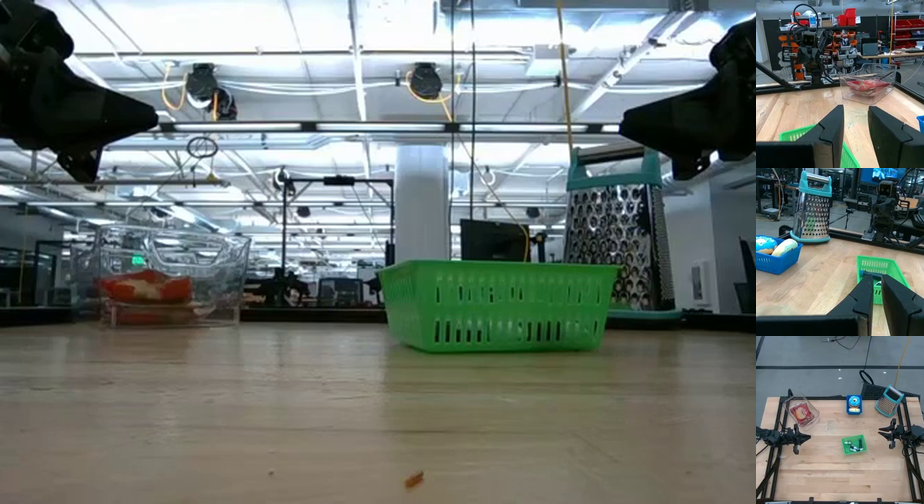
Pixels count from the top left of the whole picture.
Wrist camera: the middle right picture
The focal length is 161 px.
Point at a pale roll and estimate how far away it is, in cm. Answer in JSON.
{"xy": [784, 246], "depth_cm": 42.5}
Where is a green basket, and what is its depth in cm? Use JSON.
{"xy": [874, 268], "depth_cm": 47.1}
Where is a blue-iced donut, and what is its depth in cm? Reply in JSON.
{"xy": [758, 243], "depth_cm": 42.5}
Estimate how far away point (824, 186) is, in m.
0.61
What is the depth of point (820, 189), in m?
0.60
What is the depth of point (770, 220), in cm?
378.5
